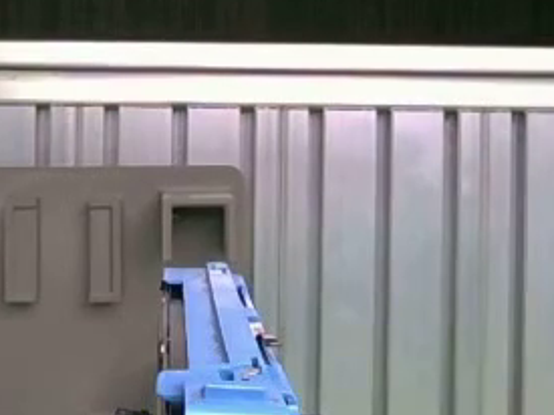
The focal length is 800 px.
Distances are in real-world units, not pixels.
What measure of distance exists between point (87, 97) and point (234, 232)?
0.377 feet

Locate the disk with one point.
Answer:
(220,363)

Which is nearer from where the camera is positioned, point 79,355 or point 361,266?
point 79,355

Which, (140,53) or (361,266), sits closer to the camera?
(140,53)

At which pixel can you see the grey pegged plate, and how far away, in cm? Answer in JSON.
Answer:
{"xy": [11, 303], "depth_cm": 44.6}

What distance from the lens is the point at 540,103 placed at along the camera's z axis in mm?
487

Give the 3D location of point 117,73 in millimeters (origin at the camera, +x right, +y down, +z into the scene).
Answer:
(-92, -78, 453)

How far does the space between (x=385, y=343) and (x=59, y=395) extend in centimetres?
19.2

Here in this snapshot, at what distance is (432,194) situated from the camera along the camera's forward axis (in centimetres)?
48.7

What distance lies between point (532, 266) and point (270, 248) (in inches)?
6.13

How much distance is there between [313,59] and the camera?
18.38 inches

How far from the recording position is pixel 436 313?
0.49 m

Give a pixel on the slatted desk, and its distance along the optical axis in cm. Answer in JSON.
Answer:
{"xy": [534, 303], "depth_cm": 50.2}

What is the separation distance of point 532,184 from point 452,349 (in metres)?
0.11

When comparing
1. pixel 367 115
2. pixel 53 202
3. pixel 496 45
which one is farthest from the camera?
pixel 496 45

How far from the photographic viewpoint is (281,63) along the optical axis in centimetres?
46.5

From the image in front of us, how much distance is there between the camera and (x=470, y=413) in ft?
1.66

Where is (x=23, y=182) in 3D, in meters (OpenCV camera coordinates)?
(-0.144, -0.014, 0.442)

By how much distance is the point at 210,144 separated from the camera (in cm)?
46.5

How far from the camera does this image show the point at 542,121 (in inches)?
19.31
